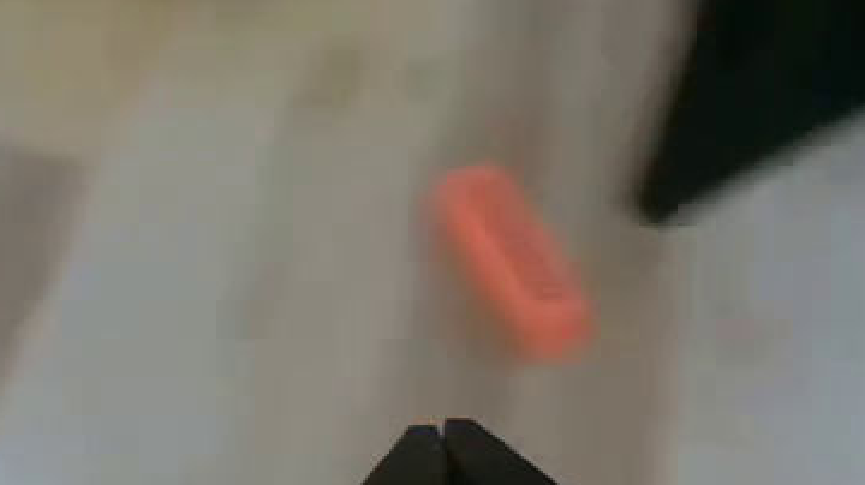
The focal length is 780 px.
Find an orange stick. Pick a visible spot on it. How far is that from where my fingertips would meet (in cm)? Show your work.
Where the fingertips would meet: at (447, 454), depth ~ 11.0 cm
Orange stick: at (510, 258), depth ~ 23.3 cm
Forward = object depth - fingertip depth = 23.3 - 11.0 = 12.3 cm
Right of the fingertips ~ 3.0 cm
Down from the fingertips ~ -3.7 cm
Straight-line distance = sqrt(forward**2 + right**2 + down**2) = sqrt(12.3**2 + 3.0**2 + (-3.7)**2) = 13.2 cm
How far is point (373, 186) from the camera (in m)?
0.236
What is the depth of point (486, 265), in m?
0.230
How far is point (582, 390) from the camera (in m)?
0.228
